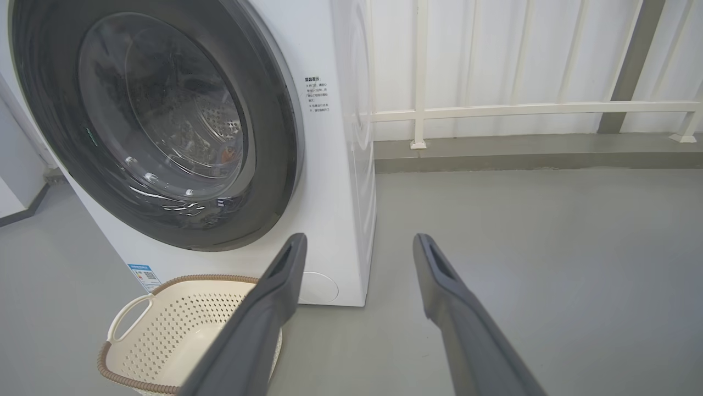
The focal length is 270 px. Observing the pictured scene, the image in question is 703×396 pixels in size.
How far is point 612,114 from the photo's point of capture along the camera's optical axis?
3.697ft

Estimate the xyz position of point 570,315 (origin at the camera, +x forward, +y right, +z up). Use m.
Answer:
(0.530, 0.444, -0.239)

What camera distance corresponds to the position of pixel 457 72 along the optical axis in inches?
41.47

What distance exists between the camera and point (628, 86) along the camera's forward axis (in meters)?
1.005

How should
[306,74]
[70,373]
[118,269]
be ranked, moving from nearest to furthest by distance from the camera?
[306,74], [70,373], [118,269]

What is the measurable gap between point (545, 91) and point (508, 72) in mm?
180

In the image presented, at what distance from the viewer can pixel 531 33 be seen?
0.961 meters

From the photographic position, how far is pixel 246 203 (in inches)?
17.02

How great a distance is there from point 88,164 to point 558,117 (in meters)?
1.589

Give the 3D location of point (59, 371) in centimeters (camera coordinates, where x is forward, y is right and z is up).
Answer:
(53.1, -62.7, -37.1)

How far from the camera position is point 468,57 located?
1.021m

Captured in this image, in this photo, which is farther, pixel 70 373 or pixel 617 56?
pixel 617 56

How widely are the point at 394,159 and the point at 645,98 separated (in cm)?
107.0

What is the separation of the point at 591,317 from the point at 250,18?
0.777 metres

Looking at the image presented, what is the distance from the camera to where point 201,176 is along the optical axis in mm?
483

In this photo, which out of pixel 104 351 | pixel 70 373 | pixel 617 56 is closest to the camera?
pixel 104 351

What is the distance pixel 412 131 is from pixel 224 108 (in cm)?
95.7

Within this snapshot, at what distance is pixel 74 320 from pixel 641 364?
4.022ft

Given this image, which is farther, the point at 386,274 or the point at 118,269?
the point at 118,269

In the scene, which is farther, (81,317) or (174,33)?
(81,317)

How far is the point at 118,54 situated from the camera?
1.315ft

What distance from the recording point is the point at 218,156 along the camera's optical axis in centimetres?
45.9

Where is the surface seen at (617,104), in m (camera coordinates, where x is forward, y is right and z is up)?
(1.027, 1.062, 0.376)
